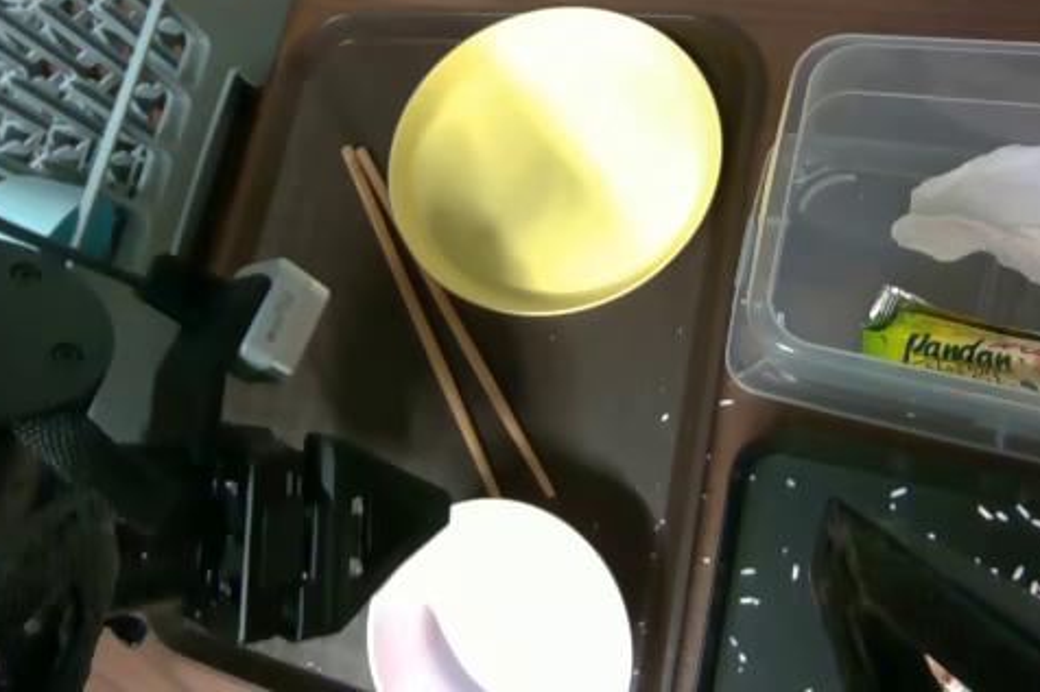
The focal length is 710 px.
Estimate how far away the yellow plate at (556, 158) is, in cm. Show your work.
True size ≈ 18.4 cm
Edge pixels: (392, 161), (719, 161)
Apparent size = 719 - 392 = 327 px
Depth = focal length · true size / apparent size = 710 · 18.4 / 327 = 40.0 cm
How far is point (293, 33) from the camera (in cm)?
50.0
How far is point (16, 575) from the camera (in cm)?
8.0
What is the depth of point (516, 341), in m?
0.39
